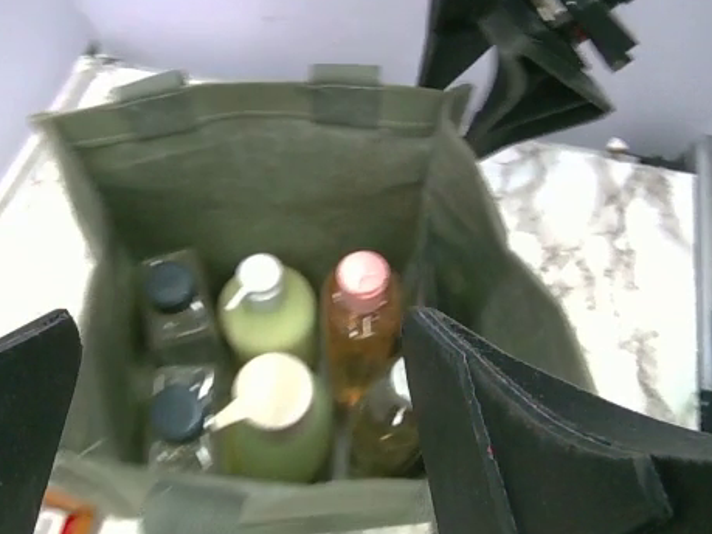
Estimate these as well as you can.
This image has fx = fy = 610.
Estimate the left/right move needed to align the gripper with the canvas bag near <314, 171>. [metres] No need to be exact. About 0.04m right, I think.
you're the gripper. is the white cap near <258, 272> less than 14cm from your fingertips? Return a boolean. False
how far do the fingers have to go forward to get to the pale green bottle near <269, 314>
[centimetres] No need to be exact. The pale green bottle near <269, 314>: 17cm.
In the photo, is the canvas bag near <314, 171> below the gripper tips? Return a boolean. False.
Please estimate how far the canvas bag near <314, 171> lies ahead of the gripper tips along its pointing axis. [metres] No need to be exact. Roughly 0.21m ahead of the tips.
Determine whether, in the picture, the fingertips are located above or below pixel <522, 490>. In the picture, the fingertips are above pixel <522, 490>.
